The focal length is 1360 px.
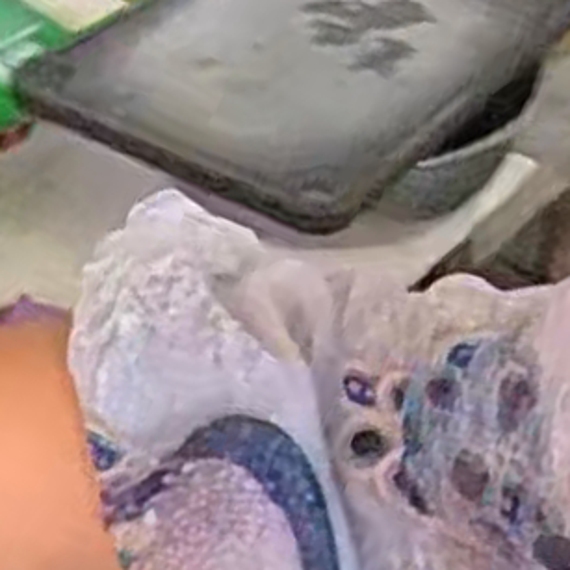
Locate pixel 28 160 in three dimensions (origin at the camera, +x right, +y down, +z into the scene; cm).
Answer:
(-19.3, -9.4, 101.0)

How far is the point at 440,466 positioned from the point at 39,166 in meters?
0.73

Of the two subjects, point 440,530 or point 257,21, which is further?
point 257,21

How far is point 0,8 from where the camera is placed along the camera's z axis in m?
1.11

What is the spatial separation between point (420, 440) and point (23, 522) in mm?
101

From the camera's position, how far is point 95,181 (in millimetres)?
1010

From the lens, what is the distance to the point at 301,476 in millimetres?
340

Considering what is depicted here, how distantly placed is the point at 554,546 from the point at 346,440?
0.07 metres

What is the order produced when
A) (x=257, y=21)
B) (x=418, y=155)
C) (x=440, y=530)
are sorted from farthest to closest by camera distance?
1. (x=257, y=21)
2. (x=418, y=155)
3. (x=440, y=530)

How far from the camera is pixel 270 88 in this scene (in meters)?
0.95

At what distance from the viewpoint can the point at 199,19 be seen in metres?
1.01

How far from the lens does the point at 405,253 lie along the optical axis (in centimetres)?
103.0

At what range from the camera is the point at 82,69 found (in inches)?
37.28

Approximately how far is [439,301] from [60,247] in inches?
27.12

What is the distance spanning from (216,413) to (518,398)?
0.07 metres

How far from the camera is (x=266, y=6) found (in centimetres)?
103.8

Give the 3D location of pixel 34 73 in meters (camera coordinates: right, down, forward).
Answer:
(-0.177, -0.150, 0.947)

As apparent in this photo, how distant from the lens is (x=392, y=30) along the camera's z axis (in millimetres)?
1009

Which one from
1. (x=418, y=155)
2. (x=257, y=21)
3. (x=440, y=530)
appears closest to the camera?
(x=440, y=530)

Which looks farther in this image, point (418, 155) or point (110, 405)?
point (418, 155)

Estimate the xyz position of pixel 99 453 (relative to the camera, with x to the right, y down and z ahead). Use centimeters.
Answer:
(-4.6, 4.2, 33.7)

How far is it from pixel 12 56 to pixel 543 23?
17.06 inches
